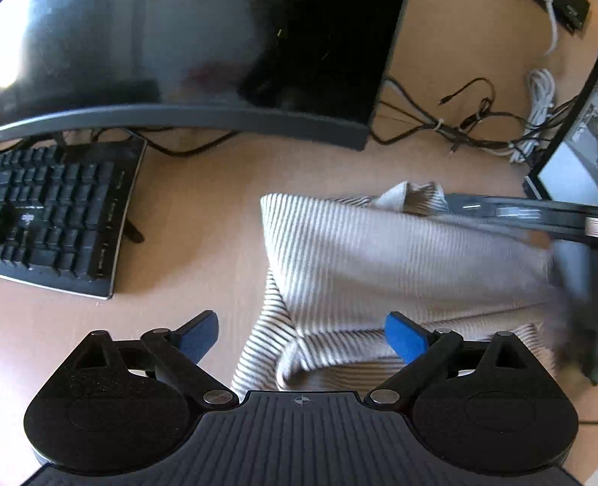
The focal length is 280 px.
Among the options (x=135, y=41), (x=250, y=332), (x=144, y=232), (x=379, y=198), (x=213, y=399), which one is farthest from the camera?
(x=379, y=198)

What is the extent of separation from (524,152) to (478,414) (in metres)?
0.508

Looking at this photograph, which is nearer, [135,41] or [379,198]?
[135,41]

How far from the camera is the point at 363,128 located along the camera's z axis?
0.158 metres

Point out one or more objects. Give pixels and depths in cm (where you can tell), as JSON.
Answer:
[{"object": "black keyboard", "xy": [54, 216]}, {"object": "wooden desk", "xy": [194, 208], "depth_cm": 23.1}, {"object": "dark monitor", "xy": [224, 64], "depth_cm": 13.1}]

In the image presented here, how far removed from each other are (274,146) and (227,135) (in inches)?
2.12

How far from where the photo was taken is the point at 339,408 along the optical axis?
0.182ft

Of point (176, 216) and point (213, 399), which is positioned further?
point (176, 216)

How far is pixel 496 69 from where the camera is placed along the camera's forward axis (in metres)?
0.266

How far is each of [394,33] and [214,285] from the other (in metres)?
0.199

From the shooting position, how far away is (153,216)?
0.718 feet

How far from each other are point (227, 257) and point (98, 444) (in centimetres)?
17.9

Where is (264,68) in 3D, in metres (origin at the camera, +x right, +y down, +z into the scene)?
(-0.019, -0.097, 0.134)

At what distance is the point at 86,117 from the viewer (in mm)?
146

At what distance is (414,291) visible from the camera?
19.8 cm

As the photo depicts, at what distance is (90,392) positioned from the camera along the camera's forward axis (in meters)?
0.049

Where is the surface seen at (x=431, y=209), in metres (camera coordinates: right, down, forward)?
(0.124, -0.031, 0.243)

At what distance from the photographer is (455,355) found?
0.076 meters
